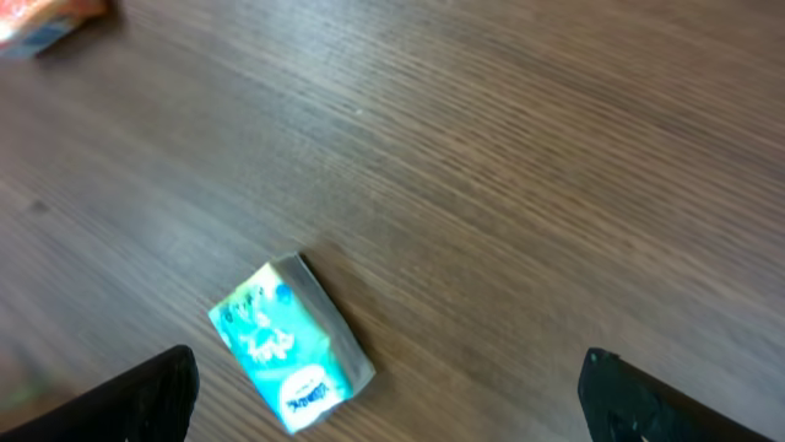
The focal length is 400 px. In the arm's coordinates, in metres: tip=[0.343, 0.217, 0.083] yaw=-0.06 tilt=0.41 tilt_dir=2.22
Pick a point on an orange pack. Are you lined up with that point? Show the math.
Orange pack: at (37, 20)
Spot straight below the gripper: (444, 272)
Gap right in the picture ≈ -0.211 m
Gap up in the picture ≈ 0.123 m
Picture right, in the arm's axes = (cos(yaw), sin(yaw)) = (cos(-0.06), sin(-0.06)) = (0.998, -0.060)
Picture up, in the arm's axes = (-sin(yaw), cos(yaw)) = (0.060, 0.998)
Move = gap right · picture right + gap up · picture up = -0.211 · (0.998, -0.060) + 0.123 · (0.060, 0.998) = (-0.203, 0.135) m
New position = tip + move = (0.343, 0.217) + (-0.203, 0.135) = (0.140, 0.352) m
Distance to move = √((-0.203)² + 0.135²) = 0.244 m
Lined up (within 0.02 m)? 0.244 ≥ 0.02, so no
